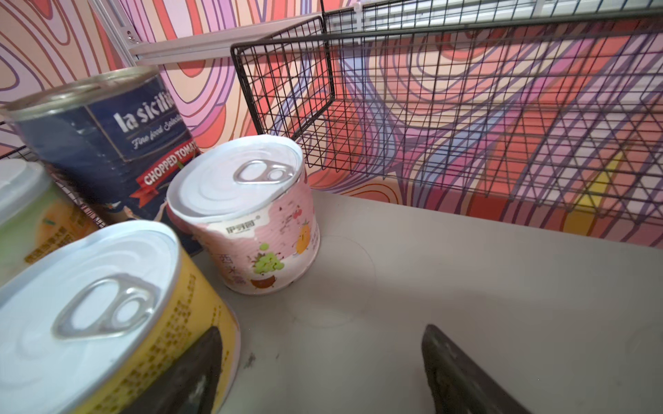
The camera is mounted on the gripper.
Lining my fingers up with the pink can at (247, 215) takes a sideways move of 3.0 cm left.
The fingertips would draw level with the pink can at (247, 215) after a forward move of 3.1 cm.
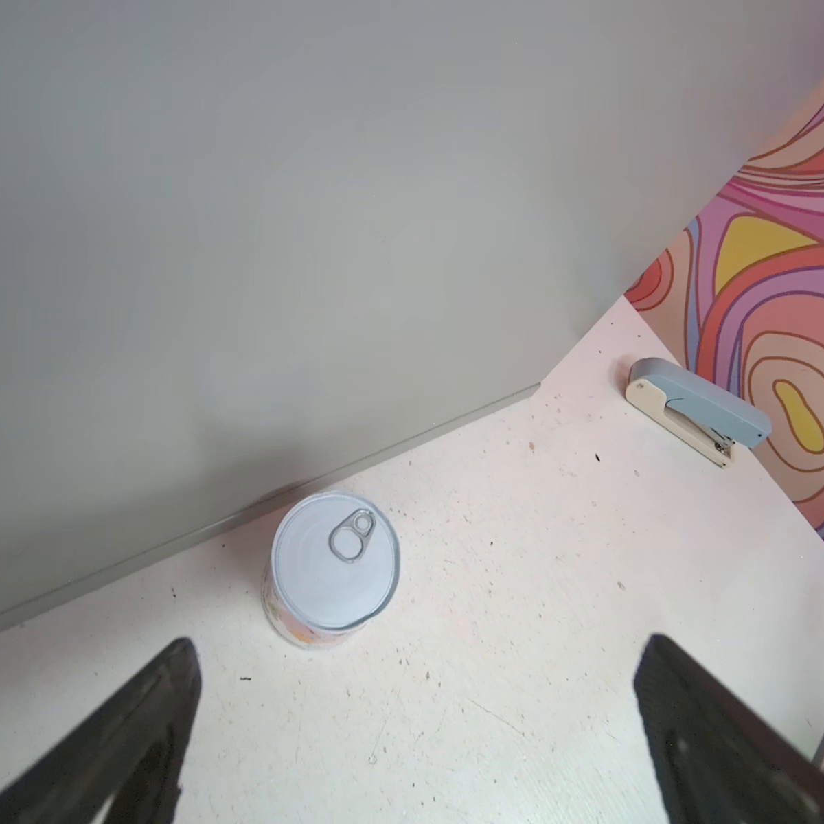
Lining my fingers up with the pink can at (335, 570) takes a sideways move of 4.4 cm left.
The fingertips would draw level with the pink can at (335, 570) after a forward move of 13.2 cm.
